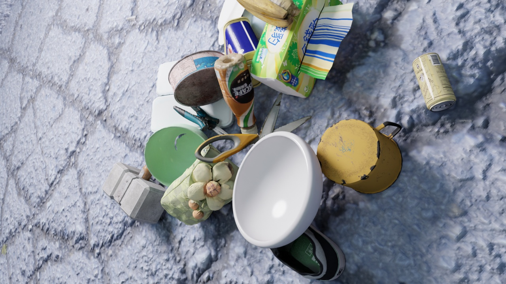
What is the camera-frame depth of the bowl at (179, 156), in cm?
78.5
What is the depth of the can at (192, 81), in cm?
73.6
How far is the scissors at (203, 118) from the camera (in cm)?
77.0
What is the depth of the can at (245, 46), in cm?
73.6
